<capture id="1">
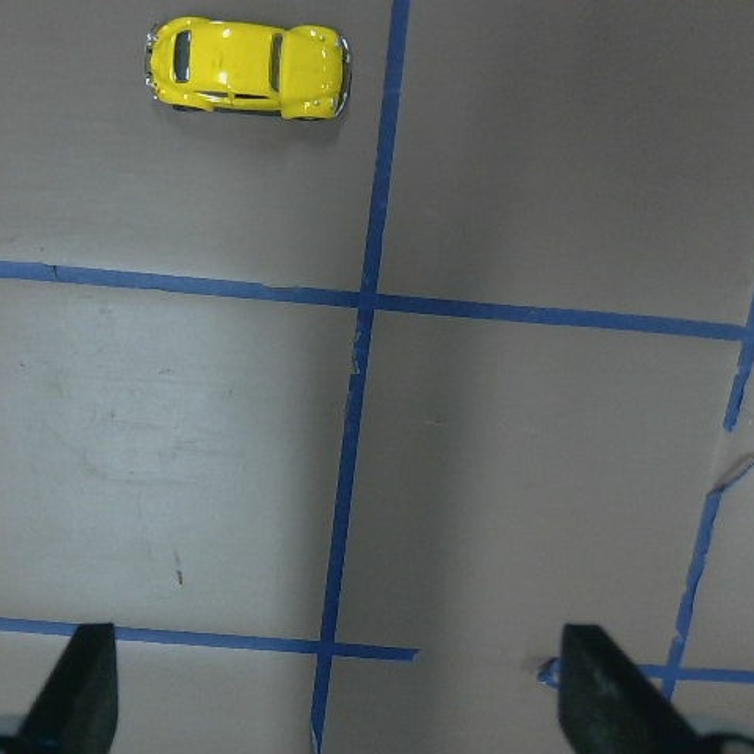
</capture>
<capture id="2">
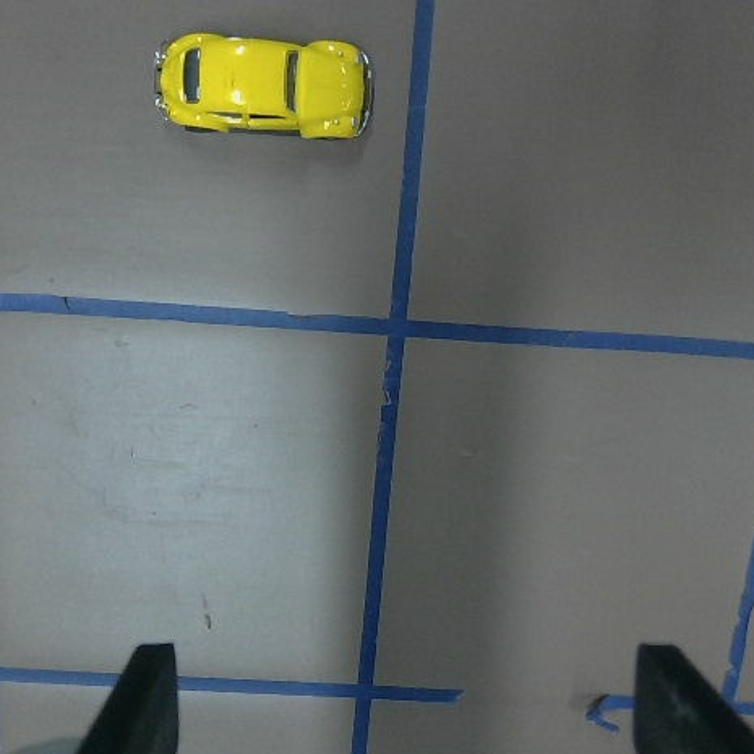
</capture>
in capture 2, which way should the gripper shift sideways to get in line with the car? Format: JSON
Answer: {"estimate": "left"}
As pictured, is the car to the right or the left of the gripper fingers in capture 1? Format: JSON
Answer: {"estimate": "left"}
